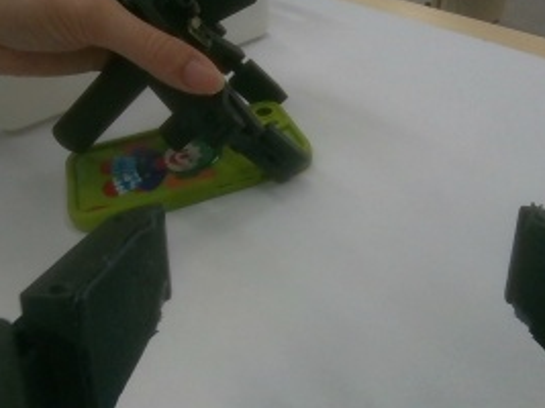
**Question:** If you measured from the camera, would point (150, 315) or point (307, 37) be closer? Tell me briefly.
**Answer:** Point (150, 315) sits closer.

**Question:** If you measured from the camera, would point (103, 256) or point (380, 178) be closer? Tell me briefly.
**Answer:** Point (103, 256) sits closer.

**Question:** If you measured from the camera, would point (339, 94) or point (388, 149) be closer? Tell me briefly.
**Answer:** Point (388, 149) sits closer.

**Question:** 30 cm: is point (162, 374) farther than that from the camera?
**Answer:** No.

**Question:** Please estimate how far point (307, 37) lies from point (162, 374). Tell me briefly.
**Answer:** approx 35.1 cm

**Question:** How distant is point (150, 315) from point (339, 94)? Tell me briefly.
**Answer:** About 29.8 cm.

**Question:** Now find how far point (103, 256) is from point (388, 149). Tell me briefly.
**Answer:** ~25.1 cm

